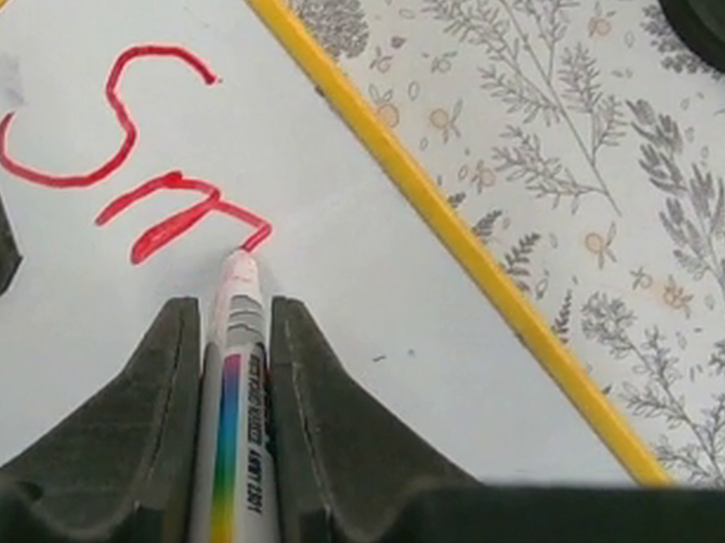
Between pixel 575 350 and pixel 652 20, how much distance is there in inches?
6.63

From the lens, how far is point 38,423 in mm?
223

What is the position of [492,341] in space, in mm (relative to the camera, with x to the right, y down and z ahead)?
(27, 14, 202)

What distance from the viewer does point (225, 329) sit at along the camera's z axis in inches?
5.96

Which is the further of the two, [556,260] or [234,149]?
[556,260]

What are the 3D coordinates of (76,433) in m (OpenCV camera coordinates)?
(-0.028, 0.016, 0.089)

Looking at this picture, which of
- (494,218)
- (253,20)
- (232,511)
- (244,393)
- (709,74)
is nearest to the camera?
(232,511)

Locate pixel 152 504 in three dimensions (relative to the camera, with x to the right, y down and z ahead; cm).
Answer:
(-1.6, 1.8, 7.2)

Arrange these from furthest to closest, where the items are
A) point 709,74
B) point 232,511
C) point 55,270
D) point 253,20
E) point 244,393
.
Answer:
point 709,74, point 55,270, point 253,20, point 244,393, point 232,511

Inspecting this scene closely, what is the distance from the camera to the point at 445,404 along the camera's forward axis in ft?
0.681

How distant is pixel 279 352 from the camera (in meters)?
0.119

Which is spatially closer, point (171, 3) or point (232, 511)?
point (232, 511)

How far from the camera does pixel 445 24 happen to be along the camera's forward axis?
0.436 metres

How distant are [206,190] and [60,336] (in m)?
0.052

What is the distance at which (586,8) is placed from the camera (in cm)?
45.4

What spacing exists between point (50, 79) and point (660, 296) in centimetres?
31.1

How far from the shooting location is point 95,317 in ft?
0.701

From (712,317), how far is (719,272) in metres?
0.021

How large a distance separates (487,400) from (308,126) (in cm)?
7.0

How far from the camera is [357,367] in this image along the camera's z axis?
0.208m

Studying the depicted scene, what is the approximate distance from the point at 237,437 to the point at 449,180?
12.74 inches

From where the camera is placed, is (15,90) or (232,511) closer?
(232,511)

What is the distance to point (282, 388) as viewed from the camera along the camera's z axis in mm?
107
